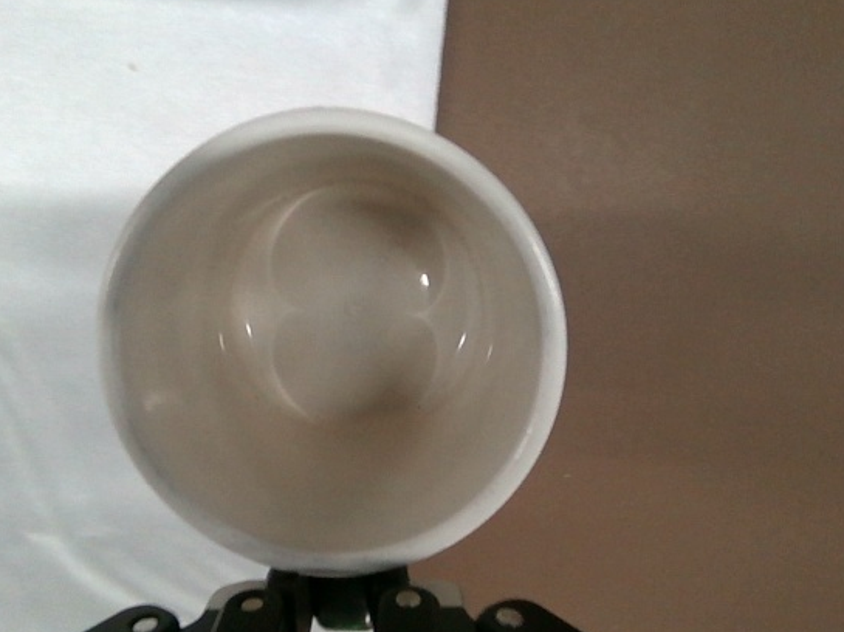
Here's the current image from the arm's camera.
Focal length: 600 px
what depth is the cloth near 51,82 at
Give it in inches. A rough figure will do. -> 11
i need the depth for the white mug near 335,329
Give it in inches. A rough figure will do. -> 8
the white mug near 335,329, width
Give it in inches. A rough figure will do. -> 4
